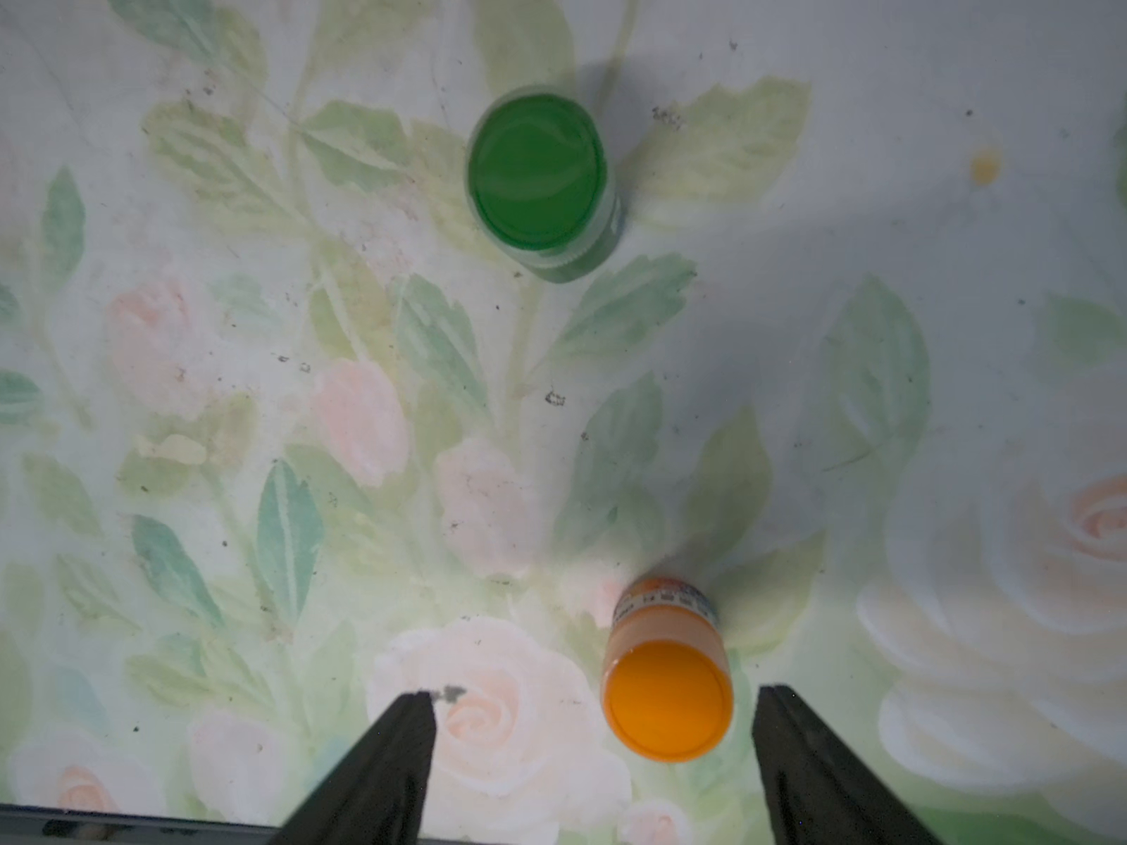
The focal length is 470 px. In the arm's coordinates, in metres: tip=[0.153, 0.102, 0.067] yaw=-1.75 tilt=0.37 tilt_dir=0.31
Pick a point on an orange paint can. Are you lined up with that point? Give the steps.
Orange paint can: at (666, 664)
Going straight down, the gripper lands at: (614, 593)
Error right in the picture ≈ 0.016 m
Error up in the picture ≈ -0.002 m
Picture right, in the arm's axes = (cos(yaw), sin(yaw)) = (cos(-1.75), sin(-1.75)) = (-0.178, -0.984)
Picture up, in the arm's axes = (-sin(yaw), cos(yaw)) = (0.984, -0.178)
Move = error right × picture right + error up × picture up = 0.016 × (-0.178, -0.984) + (-0.002) × (0.984, -0.178) = (-0.005, -0.015) m
Target = tip + move = (0.153, 0.102) + (-0.005, -0.015) = (0.148, 0.087) m
Length of the move = √((-0.005)² + (-0.015)²) = 0.016 m
Lined up (within 0.02 m)? 0.016 < 0.02, so yes
